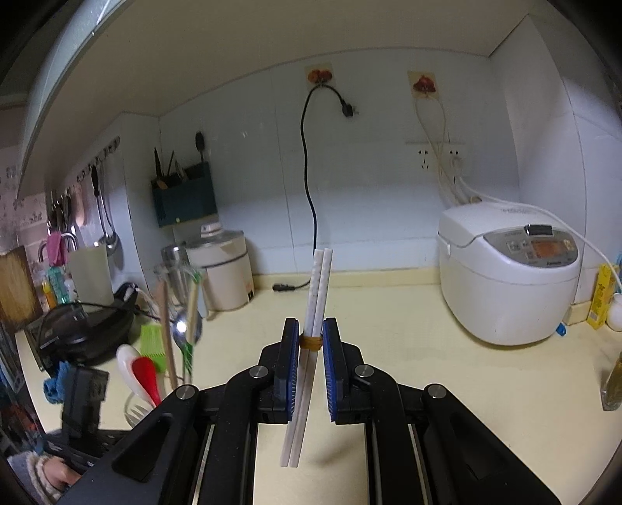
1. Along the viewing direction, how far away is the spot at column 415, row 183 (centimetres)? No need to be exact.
53 cm from the camera.
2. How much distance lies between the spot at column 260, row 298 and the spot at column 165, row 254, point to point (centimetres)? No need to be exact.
approx 32 cm
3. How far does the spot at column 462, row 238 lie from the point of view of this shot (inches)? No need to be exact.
Somewhere near 13 in.
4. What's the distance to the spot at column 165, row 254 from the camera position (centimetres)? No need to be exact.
Roughly 63 cm from the viewpoint.
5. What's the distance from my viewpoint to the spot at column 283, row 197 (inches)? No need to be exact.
Its depth is about 25 in.
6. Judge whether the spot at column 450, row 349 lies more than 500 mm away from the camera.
No
